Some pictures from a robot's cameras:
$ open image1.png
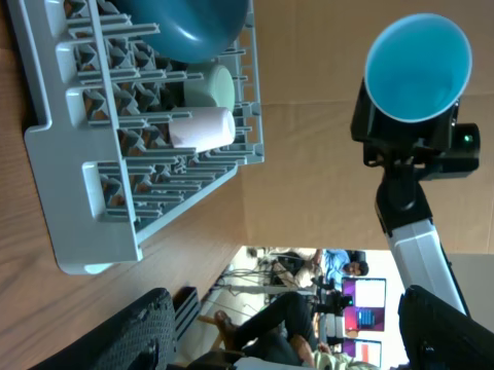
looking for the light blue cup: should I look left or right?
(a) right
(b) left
a
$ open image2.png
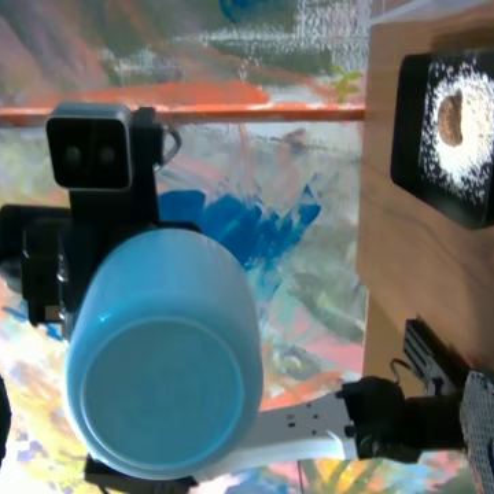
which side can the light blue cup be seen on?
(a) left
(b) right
a
